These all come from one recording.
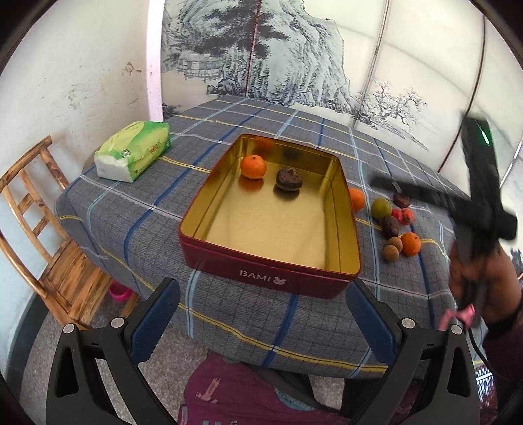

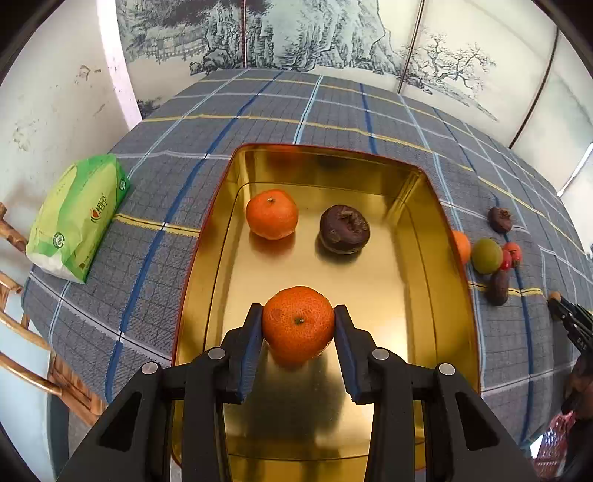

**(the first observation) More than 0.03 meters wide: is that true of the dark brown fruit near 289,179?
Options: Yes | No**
Yes

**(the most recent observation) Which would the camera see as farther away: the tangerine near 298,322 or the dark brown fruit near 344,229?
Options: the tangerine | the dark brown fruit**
the dark brown fruit

